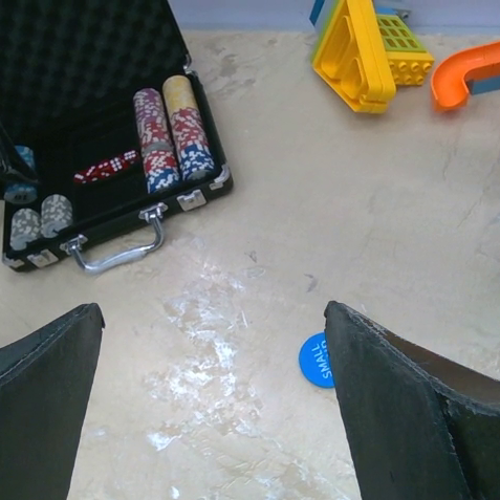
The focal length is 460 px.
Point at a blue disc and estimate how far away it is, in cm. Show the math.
Position in the image: (314, 353)
Opposite edges: (309, 338), (319, 386)
Size in pixels = sqrt((319 - 309)**2 + (386 - 338)**2) = 49 px
True size ~ 4.4 cm
Depth = focal length * true size / size in pixels = 460 * 4.4 / 49 = 41.3 cm
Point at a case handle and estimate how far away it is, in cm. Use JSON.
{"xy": [151, 215], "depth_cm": 51.6}
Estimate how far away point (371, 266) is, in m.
0.440
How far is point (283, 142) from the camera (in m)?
0.550
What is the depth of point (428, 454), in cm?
7.9
